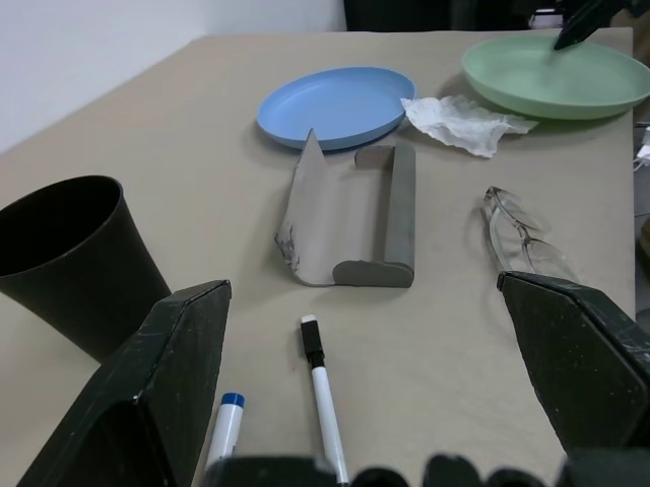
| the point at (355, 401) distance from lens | 21.0 cm |
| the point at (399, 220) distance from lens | 28.3 cm |
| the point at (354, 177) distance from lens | 36.7 cm |
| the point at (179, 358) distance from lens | 6.9 cm |
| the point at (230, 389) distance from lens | 23.0 cm |
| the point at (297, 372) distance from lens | 23.0 cm |
